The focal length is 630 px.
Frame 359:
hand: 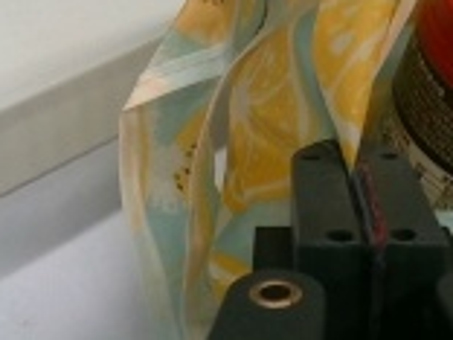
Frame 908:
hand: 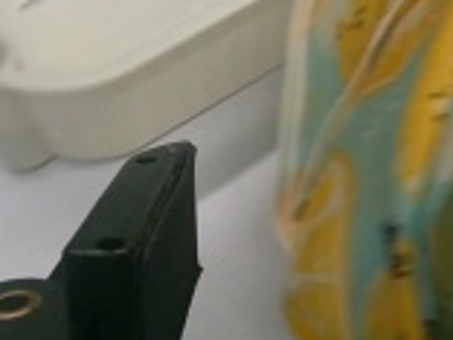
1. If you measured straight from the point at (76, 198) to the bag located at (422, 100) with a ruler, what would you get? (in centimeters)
9.8 centimetres
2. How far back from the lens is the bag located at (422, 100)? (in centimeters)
10.6 centimetres
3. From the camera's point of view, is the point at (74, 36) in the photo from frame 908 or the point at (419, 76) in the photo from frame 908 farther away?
the point at (74, 36) in the photo from frame 908
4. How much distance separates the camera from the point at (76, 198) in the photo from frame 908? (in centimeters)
16.9 centimetres
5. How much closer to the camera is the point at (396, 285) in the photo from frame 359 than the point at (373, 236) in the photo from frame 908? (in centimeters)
2.8 centimetres
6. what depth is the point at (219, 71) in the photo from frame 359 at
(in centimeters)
13.0 centimetres
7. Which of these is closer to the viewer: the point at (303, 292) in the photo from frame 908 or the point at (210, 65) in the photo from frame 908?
the point at (303, 292) in the photo from frame 908
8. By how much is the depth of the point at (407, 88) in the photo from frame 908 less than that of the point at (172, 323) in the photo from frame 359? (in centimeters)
3.1 centimetres
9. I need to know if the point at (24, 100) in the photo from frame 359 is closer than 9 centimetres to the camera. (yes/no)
no
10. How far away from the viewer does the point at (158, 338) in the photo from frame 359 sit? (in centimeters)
15.4 centimetres
